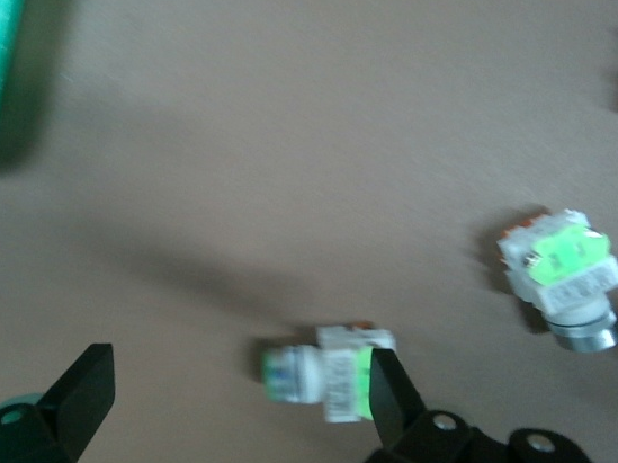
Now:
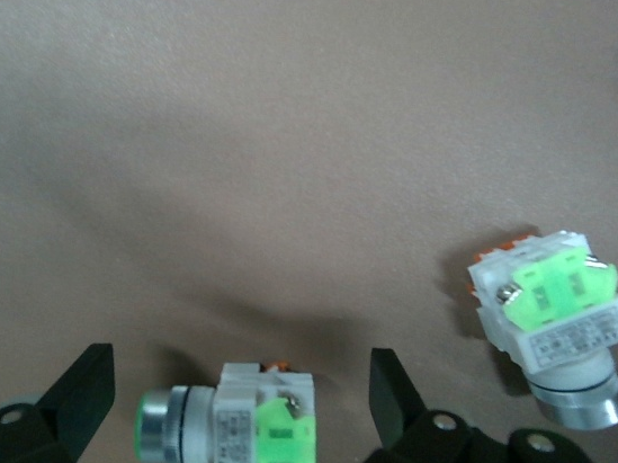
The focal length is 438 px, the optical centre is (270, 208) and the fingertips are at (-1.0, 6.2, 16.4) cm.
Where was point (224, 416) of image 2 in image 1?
[330, 362]
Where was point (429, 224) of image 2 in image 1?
[465, 211]
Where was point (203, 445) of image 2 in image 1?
[315, 385]
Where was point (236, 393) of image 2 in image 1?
[335, 346]
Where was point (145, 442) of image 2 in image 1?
[272, 386]
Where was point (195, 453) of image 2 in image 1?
[310, 391]
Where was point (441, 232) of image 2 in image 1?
[475, 217]
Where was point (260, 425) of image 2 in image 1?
[357, 367]
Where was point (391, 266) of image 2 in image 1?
[438, 245]
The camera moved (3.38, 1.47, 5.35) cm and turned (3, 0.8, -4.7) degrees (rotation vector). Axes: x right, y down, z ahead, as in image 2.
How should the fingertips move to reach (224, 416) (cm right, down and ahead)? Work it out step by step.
Match in image 1: (330, 362)
Lens distortion: small
Corrected for the turn = (330, 362) rotated by (-3, -0.8, 4.7) degrees = (311, 392)
Shift in x = 311 - 224 = 87 px
Pixels from centre = 311 - 270 = 41 px
Depth = (focal length * move right - pixels from centre * move ahead) / shift = (438 * 3.38 - 41 * 5.35) / 87 = (1480.44 - 219.35) / 87 = 1261.09 / 87 = 14.5 cm
Right of the camera = (x - centre x) * depth / focal length = (224 - 270) * 14.5 / 438 = -1.5 cm
Down from the camera = (y - centre y) * depth / focal length = (416 - 208) * 14.5 / 438 = 6.9 cm
From the fingertips = (right, down, depth) - fingertips = (-1.5, 6.9, 14.5) - (-1.0, 6.2, 16.4) = (-0.5, 0.7, -1.9) cm
Between the fingers? yes
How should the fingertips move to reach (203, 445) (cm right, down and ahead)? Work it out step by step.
Match in image 1: (315, 385)
Lens distortion: small
Corrected for the turn = (315, 385) rotated by (-3, -0.8, 4.7) degrees = (294, 415)
Shift in x = 294 - 203 = 91 px
Pixels from centre = 294 - 270 = 24 px
Depth = (focal length * move right - pixels from centre * move ahead) / shift = (438 * 3.38 - 24 * 5.35) / 91 = (1480.44 - 128.4) / 91 = 1352.04 / 91 = 14.9 cm
Right of the camera = (x - centre x) * depth / focal length = (203 - 270) * 14.9 / 438 = -2.3 cm
Down from the camera = (y - centre y) * depth / focal length = (445 - 208) * 14.9 / 438 = 8.1 cm
From the fingertips = (right, down, depth) - fingertips = (-2.3, 8.1, 14.9) - (-1.0, 6.2, 16.4) = (-1.3, 1.9, -1.5) cm
Between the fingers? maybe
